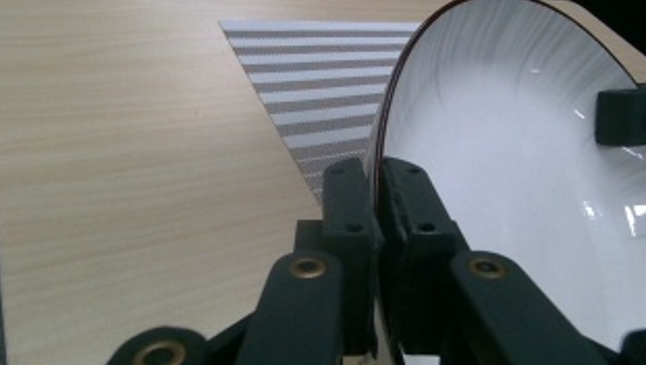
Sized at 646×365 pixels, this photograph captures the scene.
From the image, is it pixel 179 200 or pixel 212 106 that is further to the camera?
pixel 212 106

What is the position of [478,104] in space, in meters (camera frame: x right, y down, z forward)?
(0.062, -0.031, 0.177)

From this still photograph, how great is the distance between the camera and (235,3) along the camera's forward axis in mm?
403

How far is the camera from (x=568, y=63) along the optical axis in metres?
0.189

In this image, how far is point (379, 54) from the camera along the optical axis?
16.55 inches

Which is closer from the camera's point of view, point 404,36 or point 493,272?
point 493,272

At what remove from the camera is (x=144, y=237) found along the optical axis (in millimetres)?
235

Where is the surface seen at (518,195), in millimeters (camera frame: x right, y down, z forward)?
(81, 6, 185)

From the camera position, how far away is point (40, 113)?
26.4 cm

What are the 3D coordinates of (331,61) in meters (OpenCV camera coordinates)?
(0.007, -0.106, 0.389)

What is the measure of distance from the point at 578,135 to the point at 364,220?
156mm

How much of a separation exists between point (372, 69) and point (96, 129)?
234 mm

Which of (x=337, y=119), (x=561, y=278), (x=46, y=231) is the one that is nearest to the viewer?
(x=561, y=278)

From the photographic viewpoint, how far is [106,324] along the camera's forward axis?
0.669 ft

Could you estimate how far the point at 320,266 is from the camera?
0.239ft

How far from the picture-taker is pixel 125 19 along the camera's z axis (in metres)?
0.341

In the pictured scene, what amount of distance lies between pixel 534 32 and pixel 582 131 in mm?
50

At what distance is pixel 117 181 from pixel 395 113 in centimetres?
17.4

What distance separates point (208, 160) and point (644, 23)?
4.502ft

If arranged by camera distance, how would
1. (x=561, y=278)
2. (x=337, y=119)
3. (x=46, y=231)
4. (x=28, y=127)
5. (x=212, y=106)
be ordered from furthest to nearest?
1. (x=337, y=119)
2. (x=212, y=106)
3. (x=28, y=127)
4. (x=46, y=231)
5. (x=561, y=278)

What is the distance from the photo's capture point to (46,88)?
27.7cm

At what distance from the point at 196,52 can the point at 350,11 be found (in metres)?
0.188

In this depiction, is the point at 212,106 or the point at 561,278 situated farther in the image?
the point at 212,106
